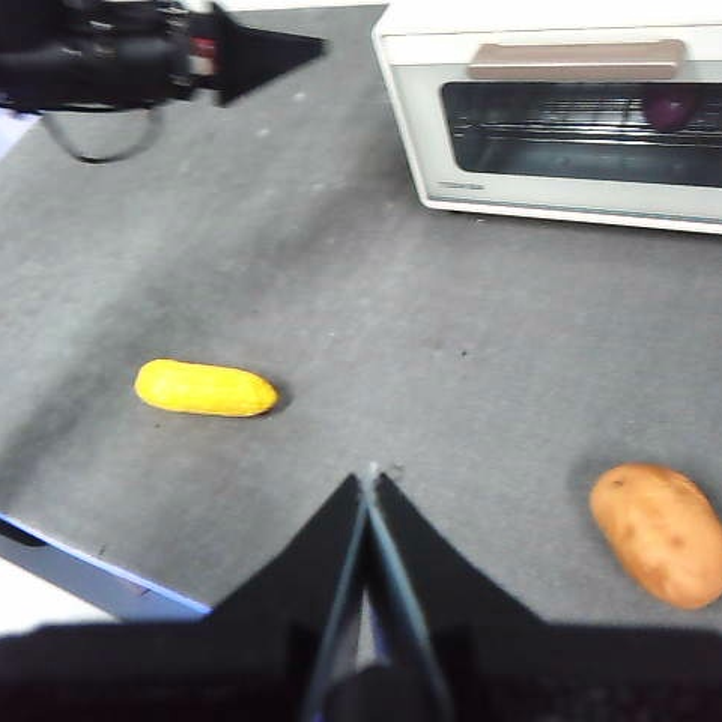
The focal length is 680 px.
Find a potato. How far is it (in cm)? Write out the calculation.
Position in the image: (661, 525)
Opposite edges: (619, 561), (710, 505)
Size in pixels = sqrt((710 - 619)**2 + (561 - 505)**2) = 107 px
Real size ~ 6.1 cm
Distance from the camera = focal length * real size / size in pixels = 680 * 6.1 / 107 = 38.8 cm
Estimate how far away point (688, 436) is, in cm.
46.5
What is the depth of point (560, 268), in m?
0.577
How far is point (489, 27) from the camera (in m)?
0.454
